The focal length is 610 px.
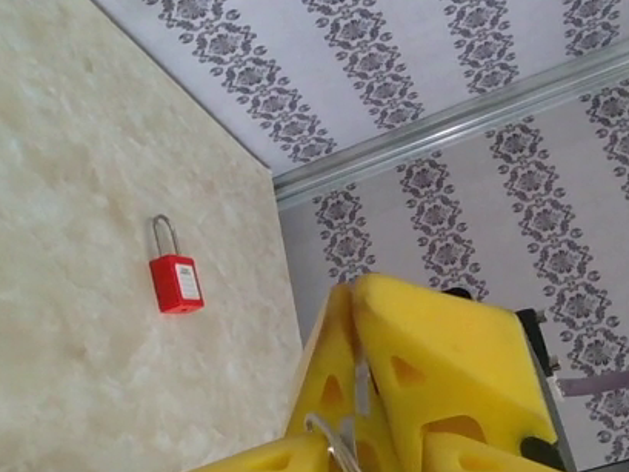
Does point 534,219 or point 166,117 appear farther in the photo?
point 534,219

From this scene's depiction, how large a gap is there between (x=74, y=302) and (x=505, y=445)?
0.37 m

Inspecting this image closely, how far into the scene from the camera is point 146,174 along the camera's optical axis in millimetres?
561

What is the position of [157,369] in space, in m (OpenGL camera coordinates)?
(-0.119, -0.103, -0.474)

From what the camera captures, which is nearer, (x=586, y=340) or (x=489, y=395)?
(x=489, y=395)

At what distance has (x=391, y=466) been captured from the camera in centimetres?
10.0

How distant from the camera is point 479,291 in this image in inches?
29.79

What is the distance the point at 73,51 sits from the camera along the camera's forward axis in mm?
521

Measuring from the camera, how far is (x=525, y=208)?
2.525ft

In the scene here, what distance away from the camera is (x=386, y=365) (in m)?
0.10

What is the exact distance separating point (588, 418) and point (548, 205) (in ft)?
0.88

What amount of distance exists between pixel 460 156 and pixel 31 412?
63.8cm

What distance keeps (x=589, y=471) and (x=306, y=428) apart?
0.291ft

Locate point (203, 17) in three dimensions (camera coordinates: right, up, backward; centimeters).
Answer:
(-11.2, 22.2, -62.9)

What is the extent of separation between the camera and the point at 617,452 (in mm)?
631

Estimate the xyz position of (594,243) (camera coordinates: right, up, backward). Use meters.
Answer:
(0.345, -0.010, -0.718)

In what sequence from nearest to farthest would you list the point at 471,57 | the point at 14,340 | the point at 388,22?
the point at 14,340
the point at 388,22
the point at 471,57

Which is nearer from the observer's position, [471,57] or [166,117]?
[166,117]

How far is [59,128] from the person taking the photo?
1.533ft

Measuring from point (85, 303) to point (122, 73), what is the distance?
25.3 centimetres

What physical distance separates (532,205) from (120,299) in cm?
53.1

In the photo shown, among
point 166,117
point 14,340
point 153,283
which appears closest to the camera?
point 14,340

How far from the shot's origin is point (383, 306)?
0.336 ft
